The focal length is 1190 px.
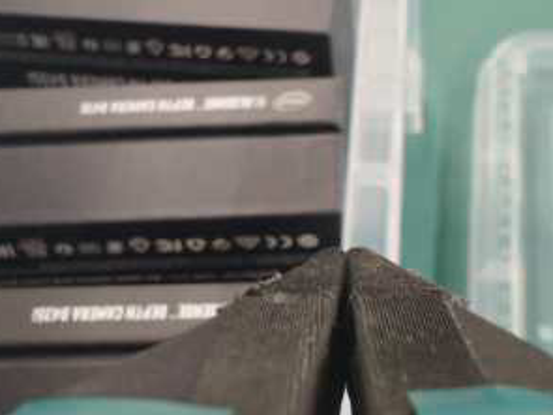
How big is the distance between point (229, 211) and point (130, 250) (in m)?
0.035

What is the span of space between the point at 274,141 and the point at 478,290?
0.415 feet

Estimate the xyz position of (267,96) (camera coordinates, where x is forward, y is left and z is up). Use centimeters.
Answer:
(37.3, 0.3, 3.4)

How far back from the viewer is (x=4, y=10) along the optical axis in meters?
0.408

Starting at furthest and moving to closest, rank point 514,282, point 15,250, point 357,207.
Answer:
point 514,282 → point 15,250 → point 357,207

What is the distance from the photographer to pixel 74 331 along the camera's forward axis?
33.8 cm

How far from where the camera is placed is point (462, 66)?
1.779 feet

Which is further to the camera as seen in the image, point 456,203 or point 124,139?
point 456,203

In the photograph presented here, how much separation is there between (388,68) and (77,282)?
12.4 centimetres

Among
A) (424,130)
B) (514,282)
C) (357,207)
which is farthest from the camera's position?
(424,130)

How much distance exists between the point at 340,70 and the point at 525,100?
0.448 ft

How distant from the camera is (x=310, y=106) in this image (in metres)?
0.369

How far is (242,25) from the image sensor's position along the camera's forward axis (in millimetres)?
395

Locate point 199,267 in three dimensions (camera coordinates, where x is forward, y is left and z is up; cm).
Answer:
(36.3, 2.3, -1.8)

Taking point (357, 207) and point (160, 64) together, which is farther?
point (160, 64)

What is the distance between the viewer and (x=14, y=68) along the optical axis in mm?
425

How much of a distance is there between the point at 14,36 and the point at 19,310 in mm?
114

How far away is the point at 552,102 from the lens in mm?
519

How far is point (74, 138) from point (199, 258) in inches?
2.16

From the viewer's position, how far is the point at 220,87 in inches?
14.83

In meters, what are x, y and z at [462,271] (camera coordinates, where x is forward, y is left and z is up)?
(0.469, -0.073, -0.025)

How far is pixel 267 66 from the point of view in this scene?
15.89 inches

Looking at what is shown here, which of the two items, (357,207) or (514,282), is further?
(514,282)
